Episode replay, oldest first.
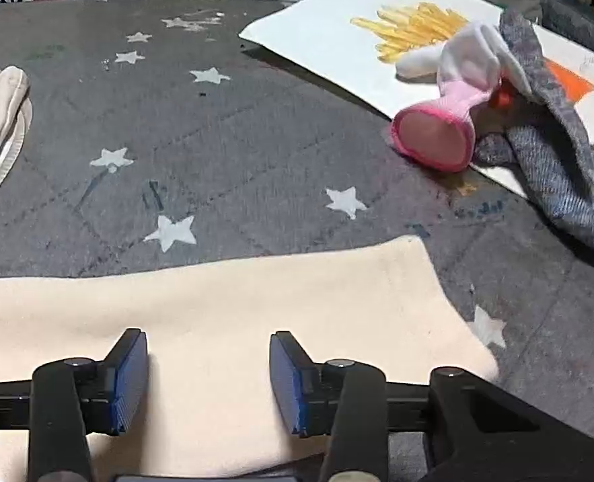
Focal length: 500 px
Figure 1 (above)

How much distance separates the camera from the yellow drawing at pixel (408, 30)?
The range from the camera to the yellow drawing at pixel (408, 30) is 36.4 cm.
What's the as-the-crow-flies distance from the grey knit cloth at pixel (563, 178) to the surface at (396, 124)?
The actual distance between the grey knit cloth at pixel (563, 178) and the surface at (396, 124) is close to 10.2 cm.
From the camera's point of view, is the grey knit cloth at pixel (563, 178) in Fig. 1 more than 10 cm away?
yes
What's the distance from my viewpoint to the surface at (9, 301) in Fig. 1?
From where the picture was taken, the surface at (9, 301) in Fig. 1 is about 16.0 cm away.
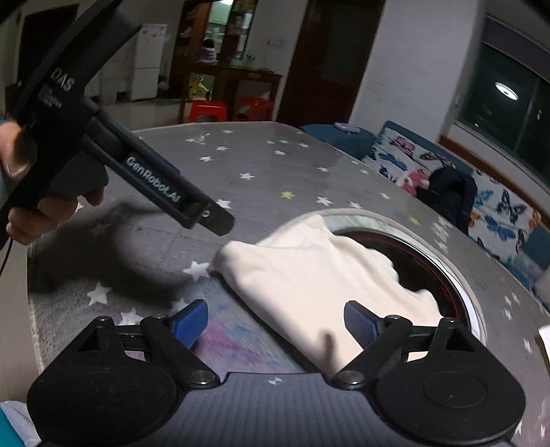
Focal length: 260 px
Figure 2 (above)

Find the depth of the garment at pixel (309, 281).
Seen from the camera, the garment at pixel (309, 281) lies at a depth of 22.4 cm.
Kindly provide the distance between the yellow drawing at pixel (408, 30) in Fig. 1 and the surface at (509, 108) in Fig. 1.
A straight line from the yellow drawing at pixel (408, 30) in Fig. 1 to the surface at (509, 108) in Fig. 1 would be 12.8 cm long.
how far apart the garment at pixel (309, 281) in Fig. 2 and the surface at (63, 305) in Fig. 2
The 3D distance between the garment at pixel (309, 281) in Fig. 2 and the surface at (63, 305) in Fig. 2 comes to 22.2 cm.
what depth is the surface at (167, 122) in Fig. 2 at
The surface at (167, 122) in Fig. 2 has a depth from the camera of 267.6 cm.
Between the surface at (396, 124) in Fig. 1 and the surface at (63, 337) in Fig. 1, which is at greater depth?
Comparing the surface at (63, 337) in Fig. 1 and the surface at (396, 124) in Fig. 1, the more distant object is the surface at (396, 124) in Fig. 1.
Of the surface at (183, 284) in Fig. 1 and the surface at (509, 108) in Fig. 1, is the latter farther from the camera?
yes
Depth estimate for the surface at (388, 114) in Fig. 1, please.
The surface at (388, 114) in Fig. 1 lies at roughly 31.1 cm from the camera.
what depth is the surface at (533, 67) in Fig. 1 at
The surface at (533, 67) in Fig. 1 sits 25.5 cm from the camera.
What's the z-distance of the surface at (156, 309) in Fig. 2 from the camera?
The depth of the surface at (156, 309) in Fig. 2 is 18.6 cm.
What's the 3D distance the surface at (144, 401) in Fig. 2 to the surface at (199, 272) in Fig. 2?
The distance of the surface at (144, 401) in Fig. 2 from the surface at (199, 272) in Fig. 2 is about 18.9 cm.
